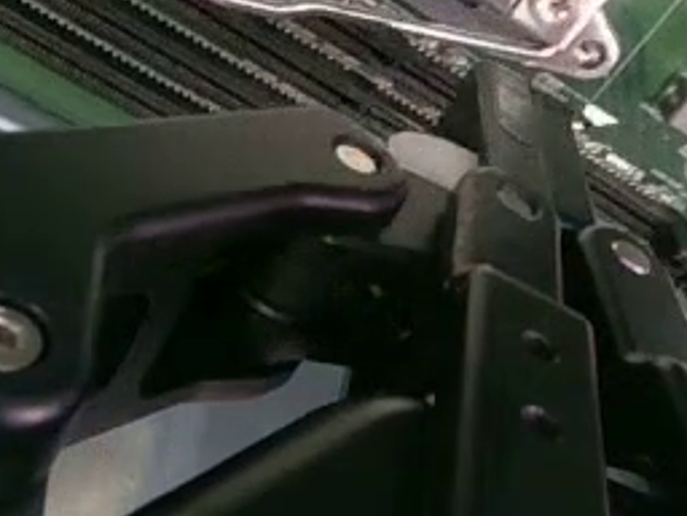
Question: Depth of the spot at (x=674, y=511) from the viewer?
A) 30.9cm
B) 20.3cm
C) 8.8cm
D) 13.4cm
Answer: C) 8.8cm

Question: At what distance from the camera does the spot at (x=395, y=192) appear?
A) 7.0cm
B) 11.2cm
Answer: B) 11.2cm

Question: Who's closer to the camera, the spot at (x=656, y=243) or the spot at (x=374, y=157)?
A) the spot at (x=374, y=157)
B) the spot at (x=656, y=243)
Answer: A) the spot at (x=374, y=157)

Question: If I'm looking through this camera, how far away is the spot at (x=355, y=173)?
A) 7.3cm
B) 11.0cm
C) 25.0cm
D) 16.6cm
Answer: B) 11.0cm

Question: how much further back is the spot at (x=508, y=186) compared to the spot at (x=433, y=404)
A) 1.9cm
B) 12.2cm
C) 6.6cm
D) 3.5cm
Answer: D) 3.5cm

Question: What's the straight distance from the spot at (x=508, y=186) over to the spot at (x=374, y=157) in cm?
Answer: 1.8cm

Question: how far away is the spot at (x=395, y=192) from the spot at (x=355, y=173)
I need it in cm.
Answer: 0.5cm

